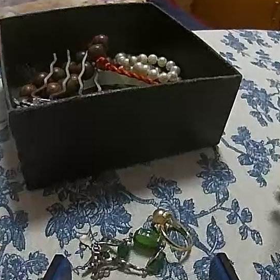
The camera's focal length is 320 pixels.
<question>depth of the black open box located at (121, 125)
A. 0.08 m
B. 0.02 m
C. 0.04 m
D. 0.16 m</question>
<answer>D.</answer>
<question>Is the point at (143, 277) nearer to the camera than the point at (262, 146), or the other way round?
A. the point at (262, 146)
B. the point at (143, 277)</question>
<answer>B.</answer>
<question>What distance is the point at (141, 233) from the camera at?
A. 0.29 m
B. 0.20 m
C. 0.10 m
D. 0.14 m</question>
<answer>D.</answer>
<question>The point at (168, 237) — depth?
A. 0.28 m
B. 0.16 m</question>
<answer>B.</answer>
